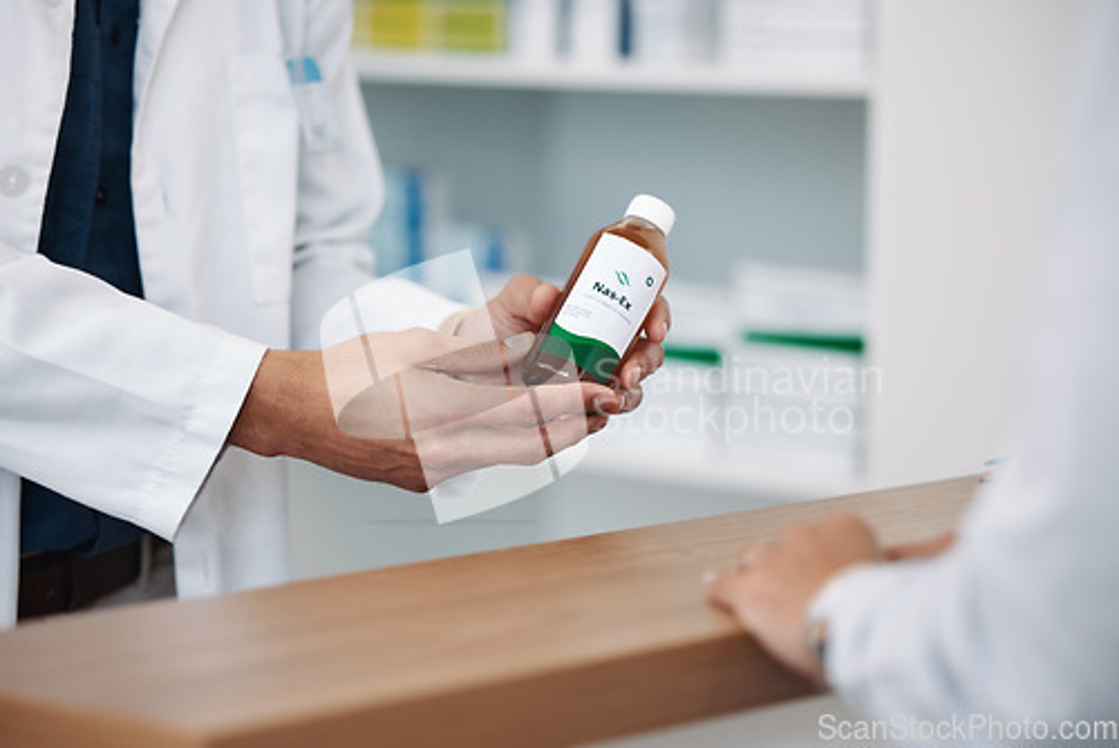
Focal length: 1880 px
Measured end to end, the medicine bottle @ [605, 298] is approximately 12 centimeters.
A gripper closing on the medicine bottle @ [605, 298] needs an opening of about 5 centimeters.
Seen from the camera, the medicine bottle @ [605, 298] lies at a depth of 105 centimeters.
